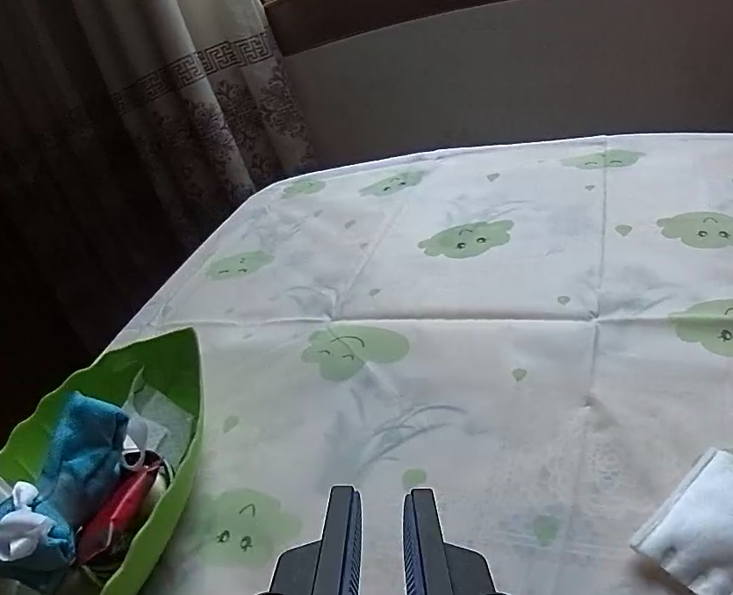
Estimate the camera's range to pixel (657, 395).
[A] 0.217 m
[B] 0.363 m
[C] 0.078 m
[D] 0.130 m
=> [A]
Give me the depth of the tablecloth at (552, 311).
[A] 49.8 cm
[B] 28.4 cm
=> [B]
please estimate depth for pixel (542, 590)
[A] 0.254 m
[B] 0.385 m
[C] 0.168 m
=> [C]
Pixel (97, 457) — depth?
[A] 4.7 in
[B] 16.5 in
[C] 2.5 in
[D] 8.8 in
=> [D]
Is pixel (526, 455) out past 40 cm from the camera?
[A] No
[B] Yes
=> [A]
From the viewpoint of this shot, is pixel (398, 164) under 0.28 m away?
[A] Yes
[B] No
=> [B]
